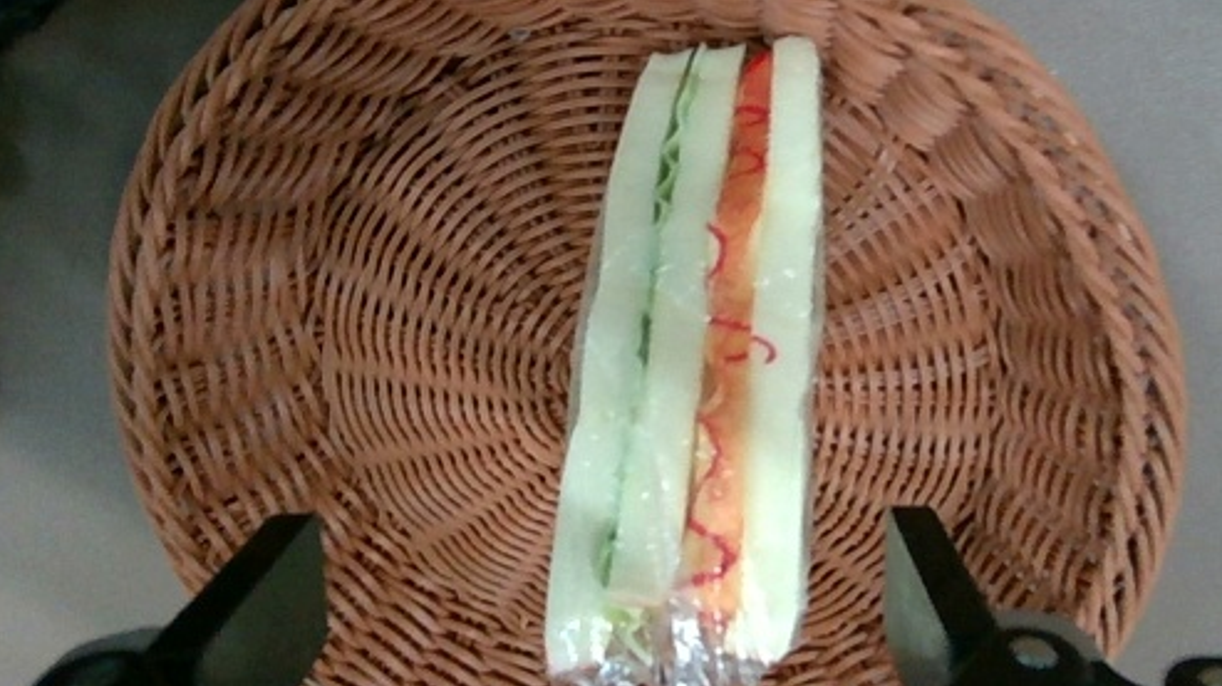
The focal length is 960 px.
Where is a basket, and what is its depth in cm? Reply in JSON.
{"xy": [363, 201], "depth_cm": 29.4}
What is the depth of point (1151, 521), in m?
0.239
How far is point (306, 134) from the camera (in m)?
0.272
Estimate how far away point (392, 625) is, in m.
0.317
